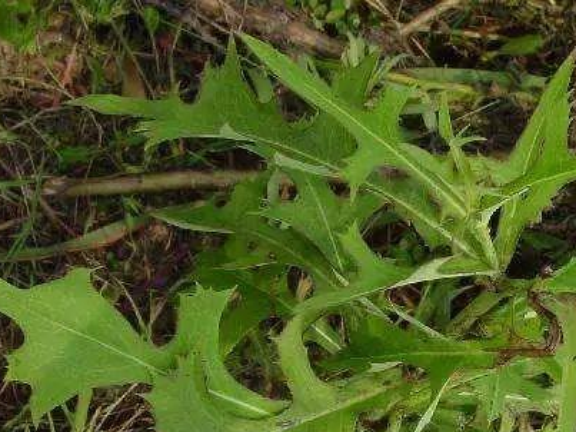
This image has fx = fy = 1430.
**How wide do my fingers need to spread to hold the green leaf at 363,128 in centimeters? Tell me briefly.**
Approximately 6.2 centimetres.

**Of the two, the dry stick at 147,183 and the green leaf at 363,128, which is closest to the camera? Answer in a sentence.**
The green leaf is closer to the camera.

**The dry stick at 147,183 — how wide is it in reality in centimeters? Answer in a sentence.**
I'd say 1.4 centimetres.

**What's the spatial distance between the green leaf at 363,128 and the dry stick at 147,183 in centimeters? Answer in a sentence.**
They're about 31.9 centimetres apart.

